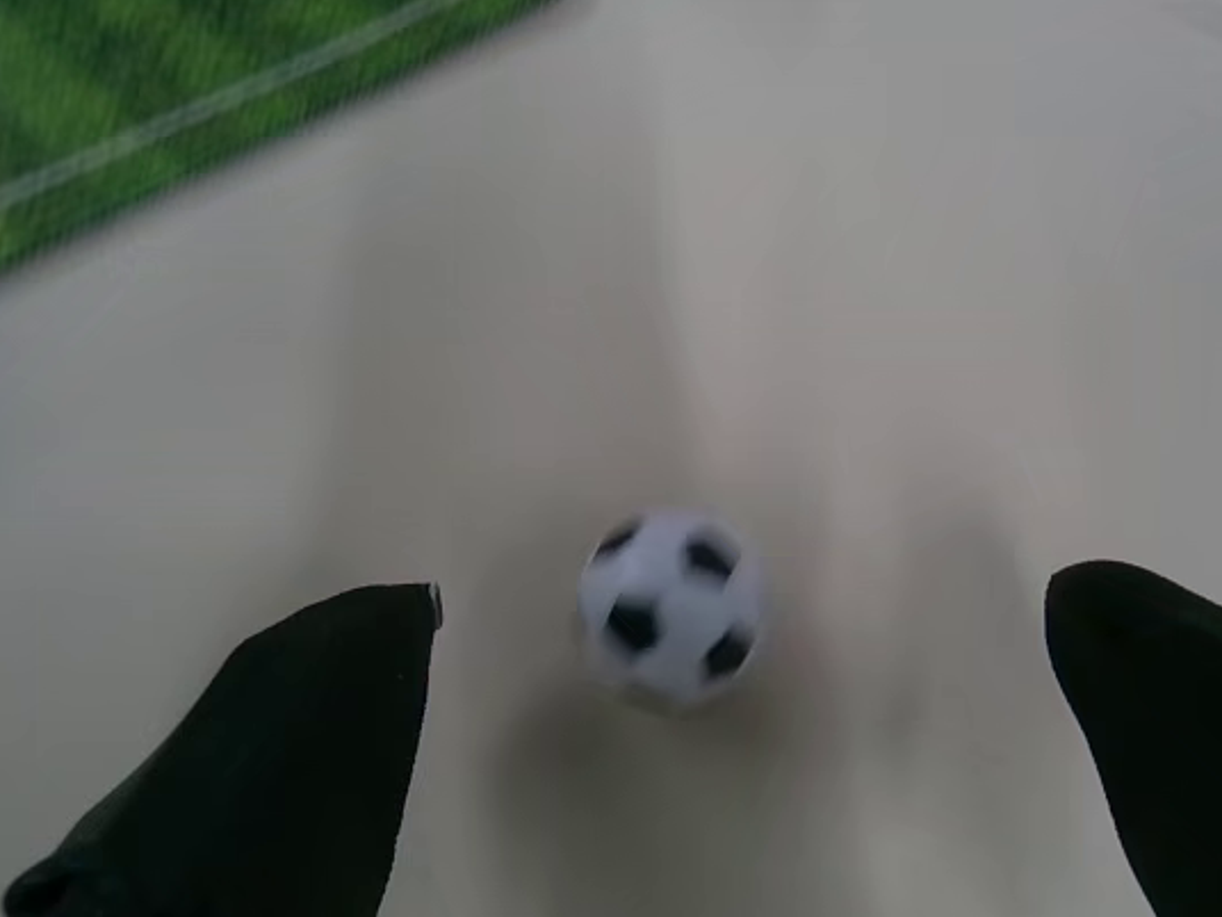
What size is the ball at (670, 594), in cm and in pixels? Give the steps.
Real span ≈ 2.6 cm
Opposite edges: (670, 512), (670, 701)
Span in the image = 701 - 512 = 189 px
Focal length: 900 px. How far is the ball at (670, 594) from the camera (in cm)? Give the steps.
Depth = focal length · real span / span in the image = 900 · 2.6 / 189 = 12.4 cm
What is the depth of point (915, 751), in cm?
11.7
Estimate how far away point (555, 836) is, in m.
0.107
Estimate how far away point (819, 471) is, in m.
0.135
